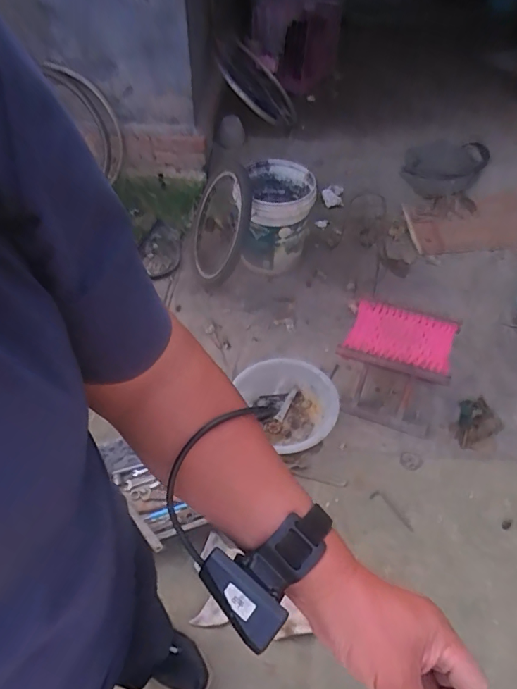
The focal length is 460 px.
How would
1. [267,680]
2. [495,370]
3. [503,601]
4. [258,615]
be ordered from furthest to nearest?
[495,370] > [503,601] > [267,680] > [258,615]

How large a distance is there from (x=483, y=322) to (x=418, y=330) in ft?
1.603

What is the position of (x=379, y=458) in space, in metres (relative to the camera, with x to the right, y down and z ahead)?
(0.373, 0.351, 1.418)

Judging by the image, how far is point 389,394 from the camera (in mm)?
1567

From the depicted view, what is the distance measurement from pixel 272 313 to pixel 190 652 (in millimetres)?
1151

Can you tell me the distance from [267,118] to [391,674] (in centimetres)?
234.4

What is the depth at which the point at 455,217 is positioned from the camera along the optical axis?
188.7 centimetres

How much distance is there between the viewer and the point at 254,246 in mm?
1858

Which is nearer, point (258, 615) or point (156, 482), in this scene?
point (258, 615)

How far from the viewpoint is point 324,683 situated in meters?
1.048

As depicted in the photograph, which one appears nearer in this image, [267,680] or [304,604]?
[304,604]

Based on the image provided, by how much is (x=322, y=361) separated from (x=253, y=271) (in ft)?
1.664

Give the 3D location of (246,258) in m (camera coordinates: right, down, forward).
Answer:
(-0.052, -0.361, 1.921)

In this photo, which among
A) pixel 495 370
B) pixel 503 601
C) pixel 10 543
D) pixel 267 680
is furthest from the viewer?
pixel 495 370

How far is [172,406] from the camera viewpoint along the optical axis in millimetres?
347

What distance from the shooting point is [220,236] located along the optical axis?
6.174ft

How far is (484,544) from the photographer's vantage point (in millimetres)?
1234

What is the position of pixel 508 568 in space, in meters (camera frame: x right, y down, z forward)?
(0.658, 0.588, 1.207)

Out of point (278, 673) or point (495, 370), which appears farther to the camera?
point (495, 370)

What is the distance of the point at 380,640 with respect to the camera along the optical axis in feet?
1.026

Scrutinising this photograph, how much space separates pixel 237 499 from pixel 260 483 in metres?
0.022

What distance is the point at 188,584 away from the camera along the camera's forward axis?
3.821 feet

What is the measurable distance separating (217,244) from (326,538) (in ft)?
5.476
